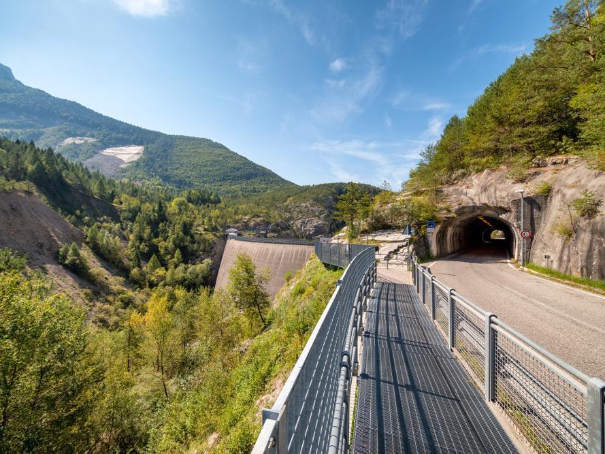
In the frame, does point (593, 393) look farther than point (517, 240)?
No

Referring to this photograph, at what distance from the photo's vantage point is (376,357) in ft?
16.2

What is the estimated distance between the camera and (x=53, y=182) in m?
75.8

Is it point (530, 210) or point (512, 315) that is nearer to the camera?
point (512, 315)

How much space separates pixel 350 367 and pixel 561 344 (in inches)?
231

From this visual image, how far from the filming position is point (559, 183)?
14.2 m

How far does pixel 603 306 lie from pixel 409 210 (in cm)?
1657

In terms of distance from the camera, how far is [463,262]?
62.2 feet

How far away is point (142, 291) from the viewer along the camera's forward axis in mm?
54697

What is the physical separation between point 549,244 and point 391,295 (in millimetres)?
11308

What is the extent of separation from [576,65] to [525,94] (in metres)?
3.75

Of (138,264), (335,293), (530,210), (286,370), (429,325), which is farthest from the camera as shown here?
(138,264)

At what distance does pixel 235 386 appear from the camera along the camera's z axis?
37.2 ft

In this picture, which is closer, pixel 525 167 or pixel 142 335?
pixel 525 167

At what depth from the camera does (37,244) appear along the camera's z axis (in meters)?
45.9

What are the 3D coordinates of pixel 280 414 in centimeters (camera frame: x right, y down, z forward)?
(-12, 109, 144)

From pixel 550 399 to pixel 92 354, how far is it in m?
20.8

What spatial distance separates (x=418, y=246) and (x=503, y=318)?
1589 cm

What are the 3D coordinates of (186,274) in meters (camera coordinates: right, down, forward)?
(-30.95, 12.79, 66.15)

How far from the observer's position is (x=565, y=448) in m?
2.50

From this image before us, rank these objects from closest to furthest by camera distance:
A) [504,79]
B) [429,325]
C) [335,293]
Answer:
[335,293] → [429,325] → [504,79]

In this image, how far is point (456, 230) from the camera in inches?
993

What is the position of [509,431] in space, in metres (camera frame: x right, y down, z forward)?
(2.61, 2.58, 3.10)
